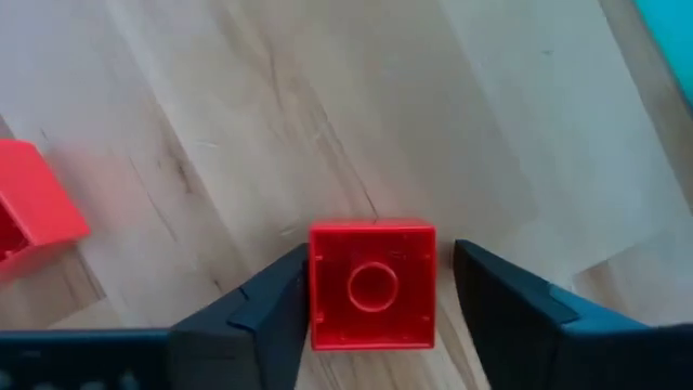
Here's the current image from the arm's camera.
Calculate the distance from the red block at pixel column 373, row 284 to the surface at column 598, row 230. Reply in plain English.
The real-world distance between the red block at pixel column 373, row 284 and the surface at column 598, row 230 is approximately 7.8 cm.

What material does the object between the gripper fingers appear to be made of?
It appears to be made of glossy, rigid plastic.

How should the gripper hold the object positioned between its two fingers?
Gently, by its opposite sides

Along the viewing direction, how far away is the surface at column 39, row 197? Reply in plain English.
The distance from the camera to the surface at column 39, row 197 is 9.3 cm.

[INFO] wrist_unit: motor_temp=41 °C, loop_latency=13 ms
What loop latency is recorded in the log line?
13 ms

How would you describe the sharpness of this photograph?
The photograph is somewhat soft, with blurring most noticeable on the gripper fingers.

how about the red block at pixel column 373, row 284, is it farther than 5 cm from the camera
Yes.

